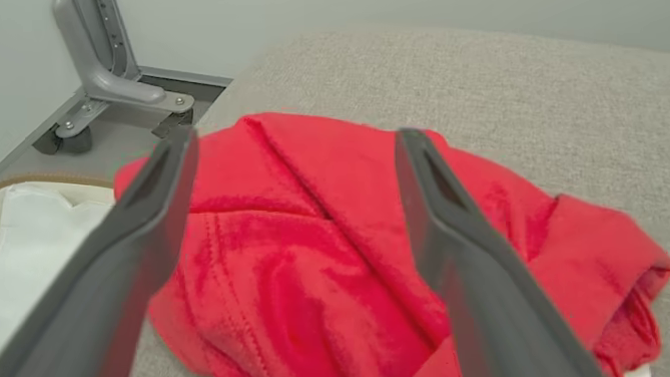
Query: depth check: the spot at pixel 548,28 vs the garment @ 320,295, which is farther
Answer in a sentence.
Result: Checking the spot at pixel 548,28 against the garment @ 320,295, the farther from the camera turns out to be the spot at pixel 548,28.
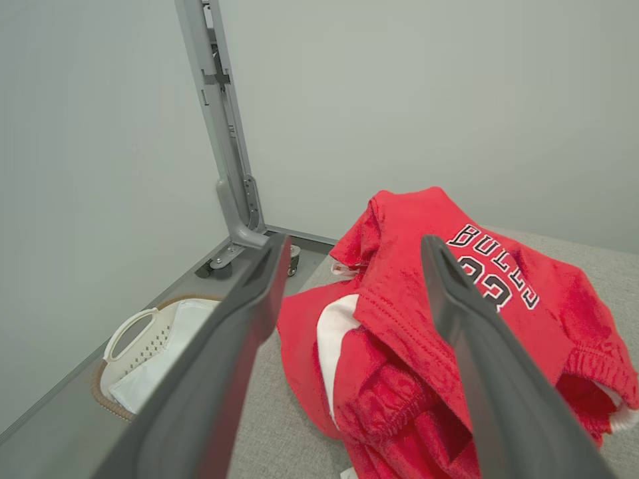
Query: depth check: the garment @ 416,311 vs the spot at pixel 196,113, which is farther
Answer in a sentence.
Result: Checking the garment @ 416,311 against the spot at pixel 196,113, the farther from the camera turns out to be the spot at pixel 196,113.
